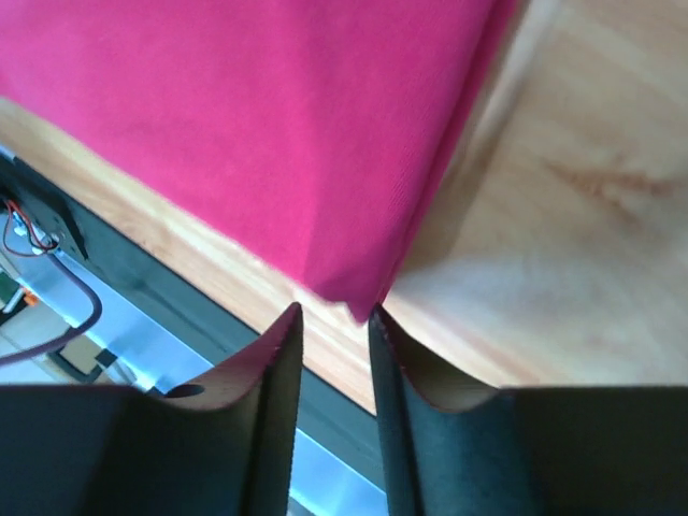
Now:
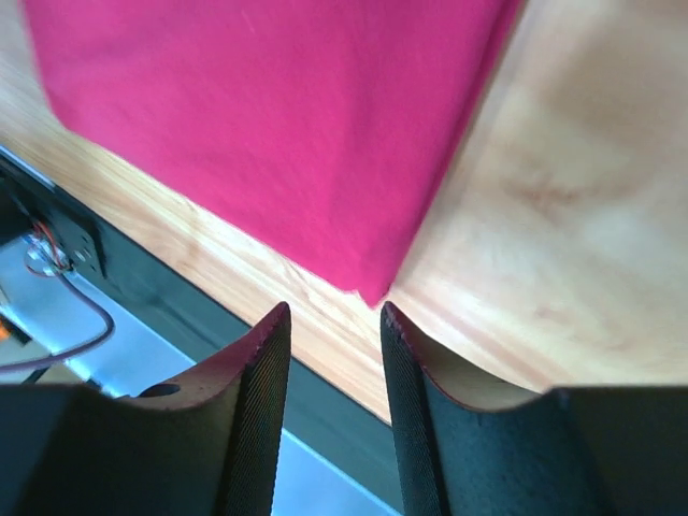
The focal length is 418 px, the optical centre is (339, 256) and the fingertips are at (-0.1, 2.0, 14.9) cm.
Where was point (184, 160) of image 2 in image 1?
[118, 132]
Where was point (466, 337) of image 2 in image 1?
[487, 357]
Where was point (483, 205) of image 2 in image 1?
[511, 198]
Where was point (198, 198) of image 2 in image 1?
[145, 178]
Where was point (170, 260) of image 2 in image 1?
[145, 244]
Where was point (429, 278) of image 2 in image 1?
[439, 288]
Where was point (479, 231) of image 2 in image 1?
[506, 233]
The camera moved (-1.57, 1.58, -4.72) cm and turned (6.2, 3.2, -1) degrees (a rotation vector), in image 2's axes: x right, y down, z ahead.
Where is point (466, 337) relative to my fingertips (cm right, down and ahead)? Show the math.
Same point in image 1: (487, 357)
Lens distortion: small
Corrected for the turn = (487, 357) rotated by (-6.2, -3.2, 1) degrees = (463, 406)
Shift in y = 406 - 337 = 69 px
Pixels from centre = 406 - 256 = 150 px
Depth = (focal length × move down - pixels from centre × move ahead) / shift = (418 × 1.58 - 150 × (-4.72)) / 69 = (660.44 - (-708)) / 69 = 1368.44 / 69 = 19.8 cm
Right of the camera = (x - centre x) × depth / focal length = (466 - 339) × 19.8 / 418 = 6.0 cm
Down from the camera = (y - centre y) × depth / focal length = (337 - 256) × 19.8 / 418 = 3.8 cm
From the fingertips = (right, down, depth) - fingertips = (6.0, 3.8, 19.8) - (-0.1, 2.0, 14.9) = (6.1, 1.8, 4.9) cm
Between the fingers? no
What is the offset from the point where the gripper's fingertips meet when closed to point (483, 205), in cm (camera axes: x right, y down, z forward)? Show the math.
Same point in image 1: (511, 198)
Lens distortion: small
Corrected for the turn = (511, 198) rotated by (-6.2, -3.2, 1) degrees = (483, 247)
Shift in y = 247 - 205 = 42 px
Pixels from centre = 247 - 256 = -9 px
Depth = (focal length × move down - pixels from centre × move ahead) / shift = (418 × 1.58 - (-9) × (-4.72)) / 42 = (660.44 - 42.48) / 42 = 617.96 / 42 = 14.7 cm
Right of the camera = (x - centre x) × depth / focal length = (483 - 339) × 14.7 / 418 = 5.1 cm
Down from the camera = (y - centre y) × depth / focal length = (205 - 256) × 14.7 / 418 = -1.8 cm
From the fingertips = (right, down, depth) - fingertips = (5.1, -1.8, 14.7) - (-0.1, 2.0, 14.9) = (5.2, -3.8, -0.2) cm
Between the fingers? no
